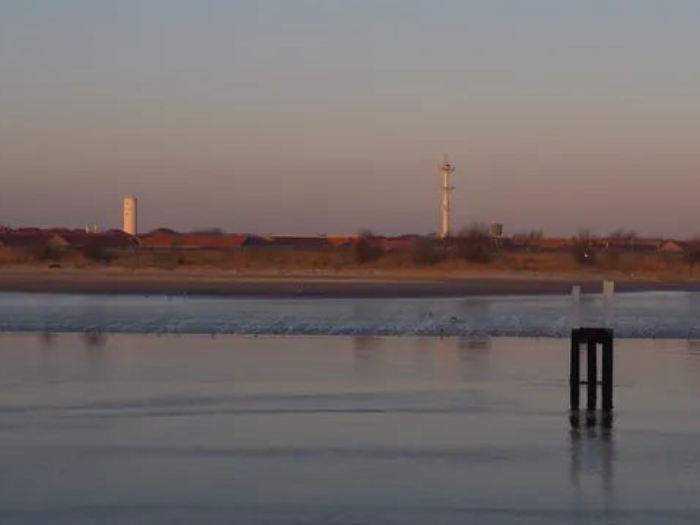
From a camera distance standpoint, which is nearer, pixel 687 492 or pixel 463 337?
pixel 687 492

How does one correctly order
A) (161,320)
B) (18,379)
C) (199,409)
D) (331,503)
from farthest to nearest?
(161,320)
(18,379)
(199,409)
(331,503)

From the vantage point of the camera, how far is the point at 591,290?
64.4m

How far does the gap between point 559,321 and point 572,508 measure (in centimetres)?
2721

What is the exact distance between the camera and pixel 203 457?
15.1m

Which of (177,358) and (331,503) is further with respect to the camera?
(177,358)

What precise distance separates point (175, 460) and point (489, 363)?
1228 cm

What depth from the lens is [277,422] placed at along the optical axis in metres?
17.9

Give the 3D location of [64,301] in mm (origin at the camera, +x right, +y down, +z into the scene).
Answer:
(-10898, 1475, 50158)

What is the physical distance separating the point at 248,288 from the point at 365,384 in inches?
1609

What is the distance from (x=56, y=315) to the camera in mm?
40636

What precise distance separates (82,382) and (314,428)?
639 cm

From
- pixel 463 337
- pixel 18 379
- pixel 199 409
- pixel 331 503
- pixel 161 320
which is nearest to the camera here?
pixel 331 503

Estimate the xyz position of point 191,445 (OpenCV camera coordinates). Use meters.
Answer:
(-1.92, 2.22, 15.90)

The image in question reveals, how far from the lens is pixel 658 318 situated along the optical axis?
41142 millimetres

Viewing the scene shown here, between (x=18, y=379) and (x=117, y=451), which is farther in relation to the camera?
(x=18, y=379)

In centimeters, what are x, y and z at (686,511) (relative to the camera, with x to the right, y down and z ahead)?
(320, 237, 1236)

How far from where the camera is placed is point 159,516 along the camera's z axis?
39.5 ft

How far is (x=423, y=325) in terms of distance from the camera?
36980 millimetres

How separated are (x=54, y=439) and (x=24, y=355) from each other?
11.6m

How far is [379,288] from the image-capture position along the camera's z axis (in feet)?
209

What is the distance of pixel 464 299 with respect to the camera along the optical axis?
52.8 m

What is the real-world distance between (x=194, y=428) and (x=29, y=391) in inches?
188
